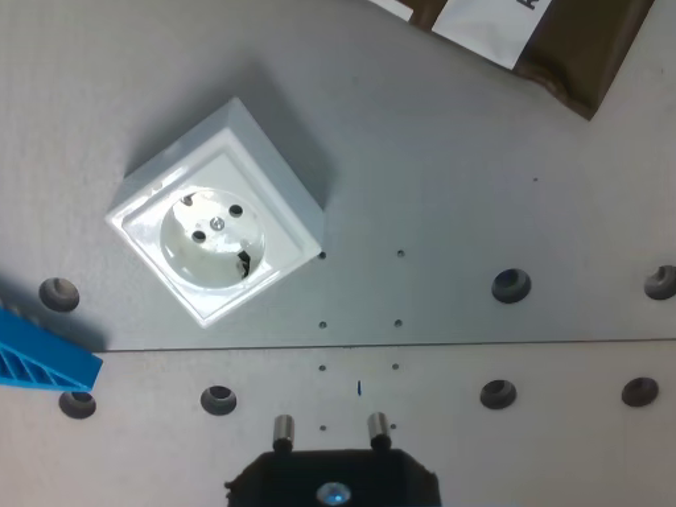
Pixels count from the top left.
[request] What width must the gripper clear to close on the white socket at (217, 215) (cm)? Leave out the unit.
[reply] 7.0
